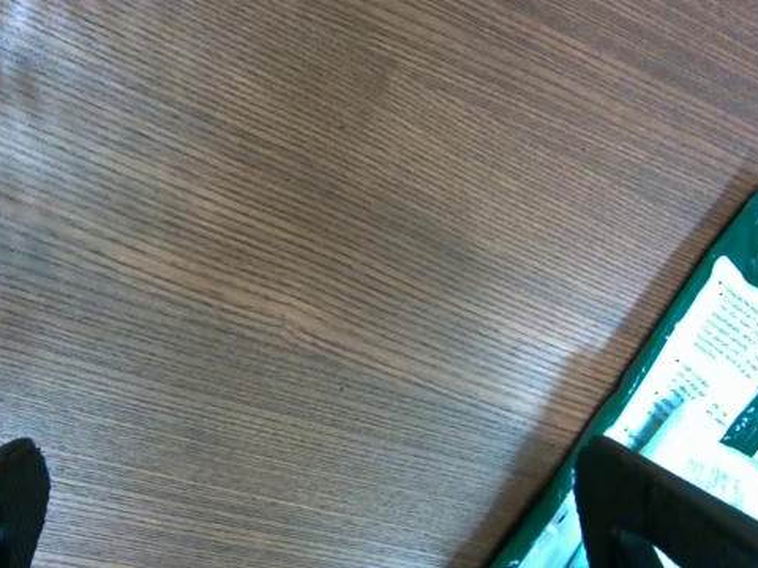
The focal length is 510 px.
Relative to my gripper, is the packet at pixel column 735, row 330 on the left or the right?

Right.

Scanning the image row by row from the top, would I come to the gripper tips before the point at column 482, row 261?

No.

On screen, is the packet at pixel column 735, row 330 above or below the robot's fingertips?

Above.

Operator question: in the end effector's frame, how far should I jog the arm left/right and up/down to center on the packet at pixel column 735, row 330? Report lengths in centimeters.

Right: 16.6 centimeters; down: 3.2 centimeters.

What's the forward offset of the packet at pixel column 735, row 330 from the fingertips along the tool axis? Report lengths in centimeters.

10.1 centimeters.

